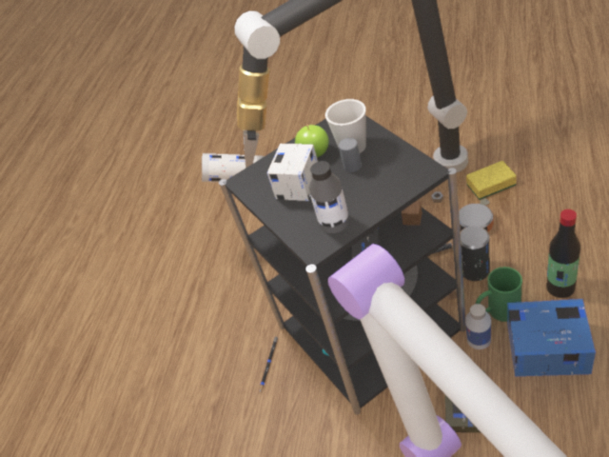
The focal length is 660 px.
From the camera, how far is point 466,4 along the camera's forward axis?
2.30 meters

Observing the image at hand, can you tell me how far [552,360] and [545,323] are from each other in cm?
7.4

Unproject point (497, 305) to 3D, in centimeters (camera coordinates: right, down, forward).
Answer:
(40.3, 16.0, 138.5)

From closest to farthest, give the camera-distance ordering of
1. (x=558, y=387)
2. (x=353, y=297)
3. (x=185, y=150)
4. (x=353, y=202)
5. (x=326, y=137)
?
(x=353, y=297) < (x=353, y=202) < (x=326, y=137) < (x=558, y=387) < (x=185, y=150)

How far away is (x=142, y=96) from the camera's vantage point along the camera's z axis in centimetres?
234.0

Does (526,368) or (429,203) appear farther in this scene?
(429,203)

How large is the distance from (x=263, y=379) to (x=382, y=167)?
0.57 m

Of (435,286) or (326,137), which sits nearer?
(326,137)

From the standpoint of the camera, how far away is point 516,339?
4.245 feet

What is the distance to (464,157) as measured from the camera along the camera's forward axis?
173.6cm

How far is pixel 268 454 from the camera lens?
1.33 m

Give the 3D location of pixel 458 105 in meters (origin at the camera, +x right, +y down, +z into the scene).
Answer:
(0.373, -0.299, 1.607)

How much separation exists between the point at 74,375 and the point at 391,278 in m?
1.00

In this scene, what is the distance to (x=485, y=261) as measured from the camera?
4.785 feet

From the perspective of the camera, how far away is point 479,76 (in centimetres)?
201.0

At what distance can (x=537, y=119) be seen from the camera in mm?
1826

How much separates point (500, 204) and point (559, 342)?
46.7 cm

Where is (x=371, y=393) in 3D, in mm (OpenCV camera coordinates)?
(138, 338, 1357)

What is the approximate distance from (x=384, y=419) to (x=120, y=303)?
0.76 metres

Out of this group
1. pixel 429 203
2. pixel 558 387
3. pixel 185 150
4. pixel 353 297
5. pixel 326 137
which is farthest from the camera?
pixel 185 150

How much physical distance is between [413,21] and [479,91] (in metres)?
0.48

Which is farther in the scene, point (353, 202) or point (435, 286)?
point (435, 286)

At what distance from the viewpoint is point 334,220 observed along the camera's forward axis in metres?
1.04
